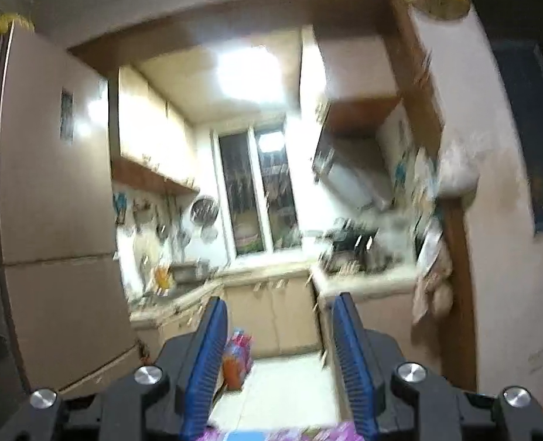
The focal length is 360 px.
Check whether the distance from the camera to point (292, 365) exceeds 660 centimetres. No
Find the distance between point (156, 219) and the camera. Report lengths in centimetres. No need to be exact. Roughly 318 centimetres
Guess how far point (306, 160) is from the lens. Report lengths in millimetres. Roughly 3619 millimetres
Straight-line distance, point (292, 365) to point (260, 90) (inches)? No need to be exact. Roughly 92 inches
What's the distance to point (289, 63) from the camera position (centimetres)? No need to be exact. Roughly 257 centimetres
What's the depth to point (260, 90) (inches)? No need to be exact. Roughly 118 inches
